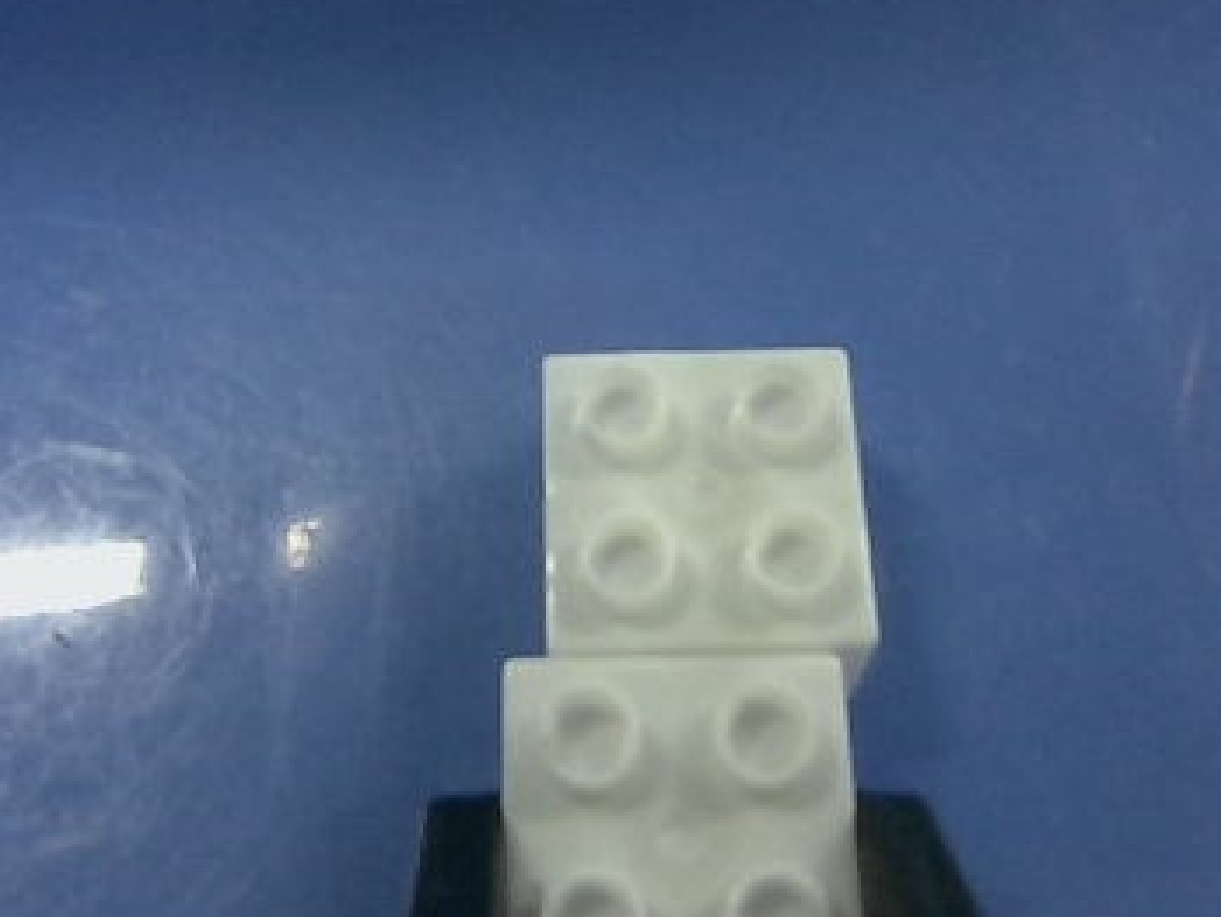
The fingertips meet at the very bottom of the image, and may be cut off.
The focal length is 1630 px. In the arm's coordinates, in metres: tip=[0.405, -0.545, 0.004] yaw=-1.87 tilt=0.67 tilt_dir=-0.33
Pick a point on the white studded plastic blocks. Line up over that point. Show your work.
White studded plastic blocks: pixel (694, 677)
Going straight down, the gripper lands at: (676, 897)
Gap right in the image ~ 0.002 m
Gap up in the image ~ 0.015 m
Image right, in the arm's axes = (cos(yaw), sin(yaw)) = (cos(-1.87), sin(-1.87)) = (-0.295, -0.956)
Image up, in the arm's axes = (-sin(yaw), cos(yaw)) = (0.956, -0.295)
Move = gap right * image right + gap up * image up = 0.002 * (-0.295, -0.956) + 0.015 * (0.956, -0.295) = (0.014, -0.006) m
New position = tip + move = (0.405, -0.545) + (0.014, -0.006) = (0.419, -0.551) m
Distance to move = sqrt(0.014**2 + (-0.006)**2) = 0.015 m
Already lined up (within 0.02 m)? 0.015 < 0.02, so yes
